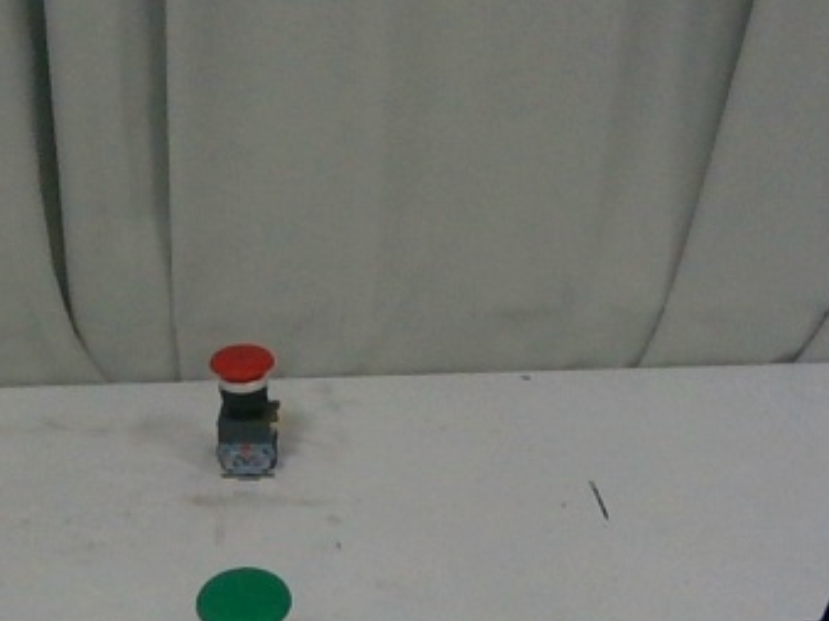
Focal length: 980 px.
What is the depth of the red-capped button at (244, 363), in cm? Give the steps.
True size: about 3.8 cm
Edges: (209, 363), (273, 363)
Apparent size = 273 - 209 = 64 px
Depth = focal length * true size / apparent size = 980 * 3.8 / 64 = 58.2 cm
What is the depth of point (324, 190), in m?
0.623
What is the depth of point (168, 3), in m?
0.548
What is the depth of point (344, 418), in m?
0.664
